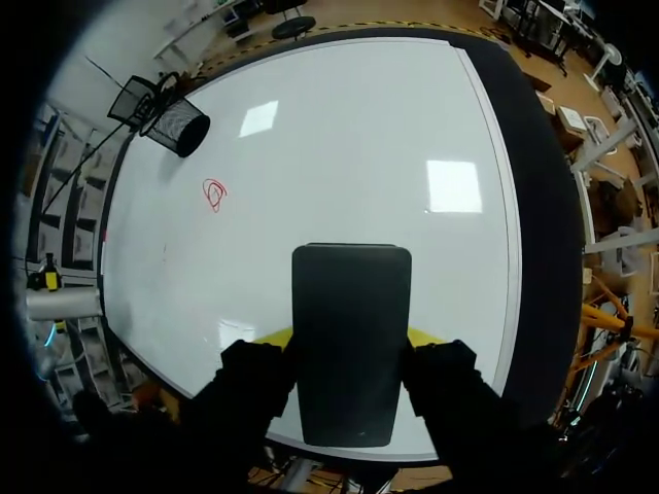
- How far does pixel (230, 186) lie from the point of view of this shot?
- It's 23.0 centimeters away.
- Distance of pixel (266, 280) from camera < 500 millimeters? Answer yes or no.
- Yes.
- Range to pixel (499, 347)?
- 15.5 centimeters, roughly.
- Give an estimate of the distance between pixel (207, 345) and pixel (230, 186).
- Roughly 20.2 centimeters.
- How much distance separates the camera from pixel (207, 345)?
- I'd estimate 21.5 centimeters.
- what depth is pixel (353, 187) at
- It's roughly 20.0 centimeters from the lens.
